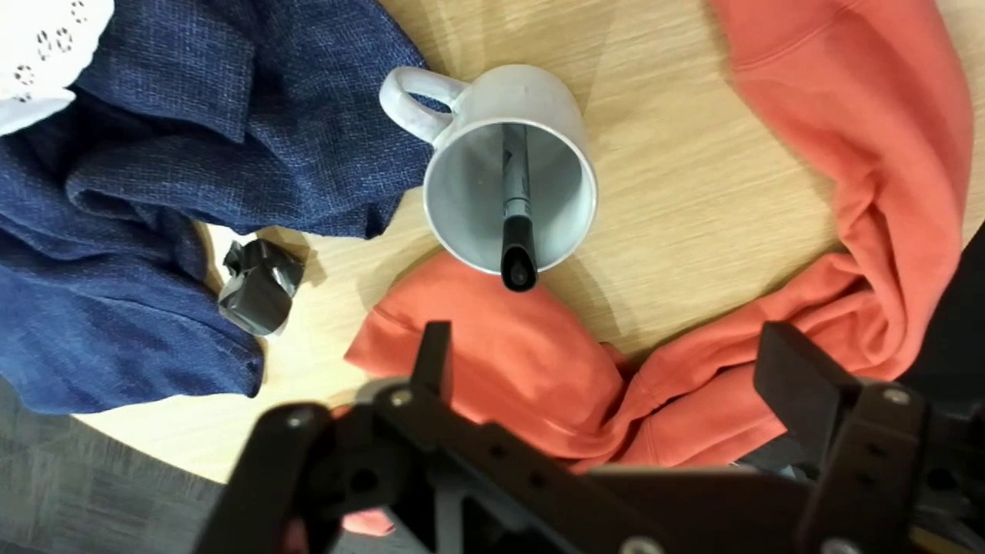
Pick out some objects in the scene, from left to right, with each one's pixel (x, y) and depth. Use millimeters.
white paper doily: [45, 45]; 266 mm
dark blue cloth: [243, 115]; 363 mm
black plastic object: [258, 298]; 435 mm
white mug: [463, 190]; 337 mm
black marker: [519, 265]; 297 mm
black plastic object: [519, 270]; 297 mm
orange sweatshirt: [873, 94]; 318 mm

